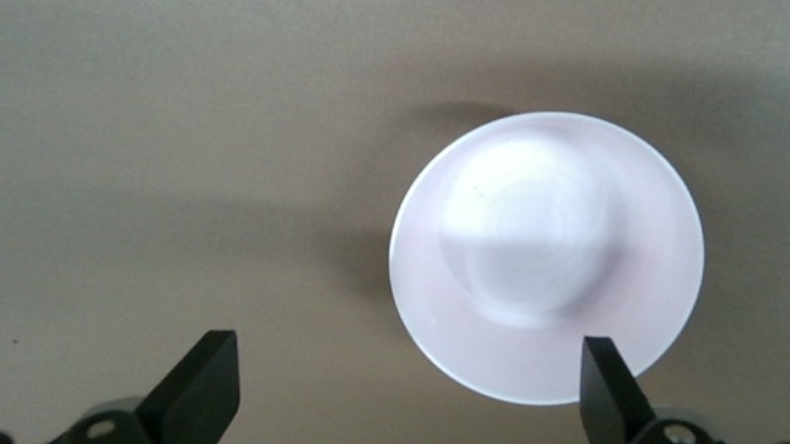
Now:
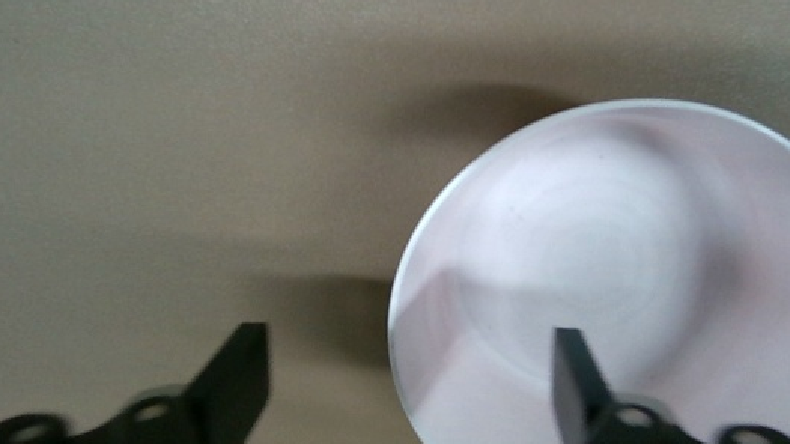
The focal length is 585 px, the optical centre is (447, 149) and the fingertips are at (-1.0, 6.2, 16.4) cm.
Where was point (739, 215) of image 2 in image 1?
[628, 198]
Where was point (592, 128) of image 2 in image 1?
[527, 130]
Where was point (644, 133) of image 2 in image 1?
[564, 134]
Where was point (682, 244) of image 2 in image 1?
[594, 213]
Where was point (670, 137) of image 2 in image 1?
[581, 138]
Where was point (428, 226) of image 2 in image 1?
[413, 194]
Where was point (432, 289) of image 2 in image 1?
[419, 241]
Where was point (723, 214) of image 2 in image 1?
[619, 195]
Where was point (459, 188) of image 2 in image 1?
[435, 171]
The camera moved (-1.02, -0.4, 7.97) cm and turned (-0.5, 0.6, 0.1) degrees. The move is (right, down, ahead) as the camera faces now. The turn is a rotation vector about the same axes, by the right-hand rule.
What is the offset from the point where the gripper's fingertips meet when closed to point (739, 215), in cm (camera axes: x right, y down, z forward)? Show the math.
In image 1: (628, 198)
Lens distortion: small
Corrected for the turn = (628, 198) rotated by (0.5, -0.6, -0.1) degrees = (621, 192)
Shift in x = 621 - 739 = -118 px
Pixels from centre = 621 - 447 = 174 px
Depth = (focal length * move right - pixels from centre * move ahead) / shift = (585 * (-1.02) - 174 * 7.97) / (-118) = (-596.7 - 1386.78) / (-118) = -1983.48 / (-118) = 16.8 cm
Right of the camera = (x - centre x) * depth / focal length = (739 - 447) * 16.8 / 585 = 8.4 cm
Down from the camera = (y - centre y) * depth / focal length = (215 - 149) * 16.8 / 585 = 1.9 cm
From the fingertips = (right, down, depth) - fingertips = (8.4, 1.9, 16.8) - (-1.0, 6.2, 16.4) = (9.4, -4.3, 0.4) cm
Would closing now pinch that exact spot? no
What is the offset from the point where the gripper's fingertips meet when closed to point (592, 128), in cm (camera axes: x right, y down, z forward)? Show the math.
In image 1: (527, 130)
Lens distortion: small
Corrected for the turn = (527, 130) rotated by (0.5, -0.6, -0.1) degrees = (521, 125)
Shift in x = 521 - 592 = -71 px
Pixels from centre = 521 - 447 = 74 px
Depth = (focal length * move right - pixels from centre * move ahead) / shift = (585 * (-1.02) - 74 * 7.97) / (-71) = (-596.7 - 589.78) / (-71) = -1186.48 / (-71) = 16.7 cm
Right of the camera = (x - centre x) * depth / focal length = (592 - 447) * 16.7 / 585 = 4.1 cm
Down from the camera = (y - centre y) * depth / focal length = (128 - 149) * 16.7 / 585 = -0.6 cm
From the fingertips = (right, down, depth) - fingertips = (4.1, -0.6, 16.7) - (-1.0, 6.2, 16.4) = (5.1, -6.8, 0.3) cm
Would closing now pinch that exact spot? no
